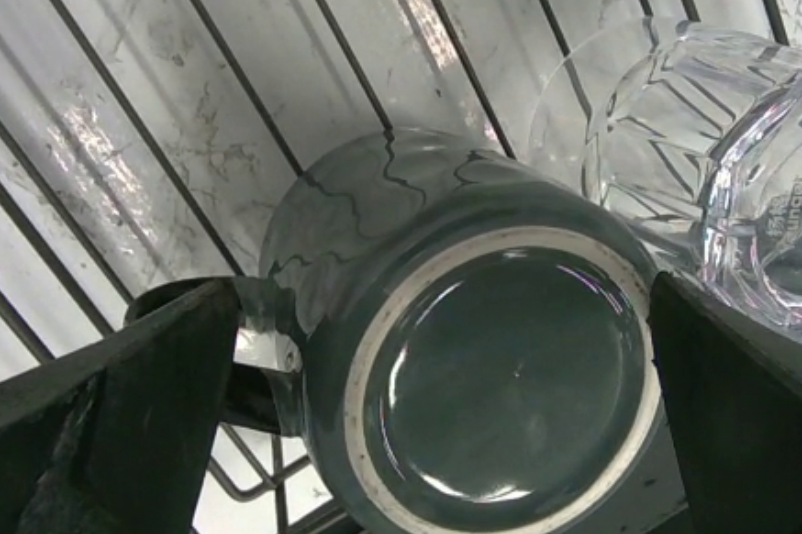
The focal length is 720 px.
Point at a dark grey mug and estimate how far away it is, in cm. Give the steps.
Location: (468, 384)
Edge pixels: (351, 510), (548, 181)
Size in the image = √((548 - 351)² + (510 - 181)²) = 383 px
Actual size ≈ 7.2 cm
Distance = focal length × actual size / size in the image = 720 × 7.2 / 383 = 13.5 cm
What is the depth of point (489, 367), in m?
0.135
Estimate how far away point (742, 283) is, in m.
0.156
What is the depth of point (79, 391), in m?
0.090
